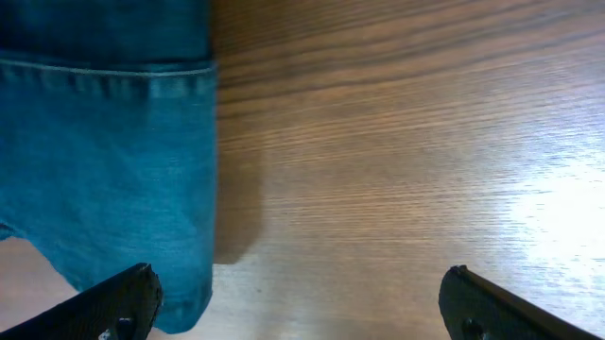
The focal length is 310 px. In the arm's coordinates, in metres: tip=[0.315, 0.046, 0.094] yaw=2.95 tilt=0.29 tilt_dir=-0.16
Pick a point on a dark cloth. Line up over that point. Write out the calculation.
Dark cloth: pixel (147, 113)
Spot straight below the gripper: (349, 156)
Gap right in the picture: about -0.099 m
Gap up in the picture: about 0.031 m
Picture right, in the arm's axes = (cos(yaw), sin(yaw)) = (cos(2.95), sin(2.95)) = (-0.982, 0.190)
Picture up, in the arm's axes = (-sin(yaw), cos(yaw)) = (-0.190, -0.982)
Move = gap right * picture right + gap up * picture up = -0.099 * (-0.982, 0.190) + 0.031 * (-0.190, -0.982) = (0.091, -0.049) m
Goal = tip + move = (0.315, 0.046) + (0.091, -0.049) = (0.406, -0.003) m
Distance to move = sqrt(0.091^2 + (-0.049)^2) = 0.103 m
Lined up before moving (within 0.02 m)? 0.103 >= 0.02, so no
